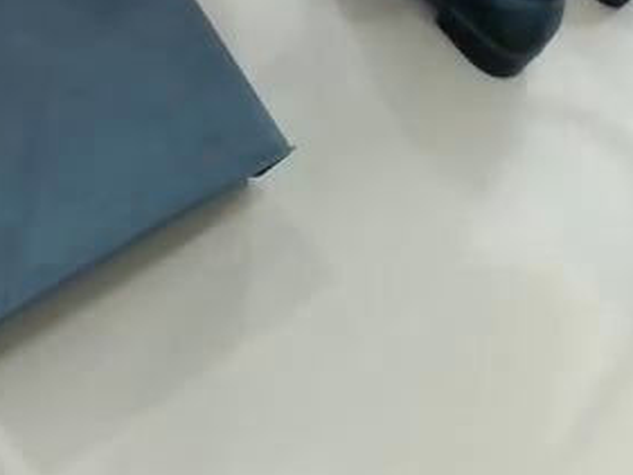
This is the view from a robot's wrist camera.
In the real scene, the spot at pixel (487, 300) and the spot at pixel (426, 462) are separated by 0.124 m, point to point.
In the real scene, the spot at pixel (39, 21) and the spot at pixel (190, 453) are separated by 0.253 m, point to point.
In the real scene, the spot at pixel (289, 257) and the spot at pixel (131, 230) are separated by 0.123 m, point to point.
